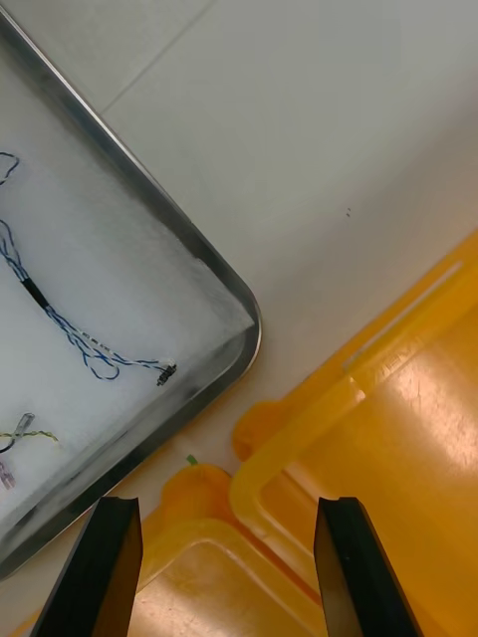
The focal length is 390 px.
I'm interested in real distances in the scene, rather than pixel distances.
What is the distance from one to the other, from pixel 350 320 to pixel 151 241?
0.135 m

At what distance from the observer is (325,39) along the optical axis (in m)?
0.224

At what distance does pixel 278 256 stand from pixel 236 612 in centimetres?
26.3

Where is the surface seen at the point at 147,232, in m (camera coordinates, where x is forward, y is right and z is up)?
(0.231, -0.049, 0.050)

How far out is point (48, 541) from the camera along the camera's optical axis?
235mm

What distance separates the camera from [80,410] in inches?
9.67

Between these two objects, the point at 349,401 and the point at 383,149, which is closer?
the point at 349,401

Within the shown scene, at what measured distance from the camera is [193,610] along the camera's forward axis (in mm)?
286

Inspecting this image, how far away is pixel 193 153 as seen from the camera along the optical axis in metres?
0.230

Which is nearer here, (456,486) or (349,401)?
(349,401)

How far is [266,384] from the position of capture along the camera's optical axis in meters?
0.259

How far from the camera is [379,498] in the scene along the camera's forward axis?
0.279 metres

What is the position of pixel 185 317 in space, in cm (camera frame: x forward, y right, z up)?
(24.1, -2.7, 0.1)

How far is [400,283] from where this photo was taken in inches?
10.00

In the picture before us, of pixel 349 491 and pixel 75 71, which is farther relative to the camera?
pixel 349 491

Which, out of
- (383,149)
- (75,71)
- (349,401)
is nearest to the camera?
(349,401)

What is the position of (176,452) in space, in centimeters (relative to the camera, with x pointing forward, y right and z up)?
(26.3, -3.6, -9.0)

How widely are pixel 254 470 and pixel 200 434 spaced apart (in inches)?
2.92

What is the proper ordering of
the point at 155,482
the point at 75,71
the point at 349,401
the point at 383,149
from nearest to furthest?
the point at 349,401
the point at 75,71
the point at 383,149
the point at 155,482

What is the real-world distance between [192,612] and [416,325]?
0.262m

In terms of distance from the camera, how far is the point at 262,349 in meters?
0.255

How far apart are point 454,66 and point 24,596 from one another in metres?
0.445

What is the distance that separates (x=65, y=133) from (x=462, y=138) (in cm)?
23.7
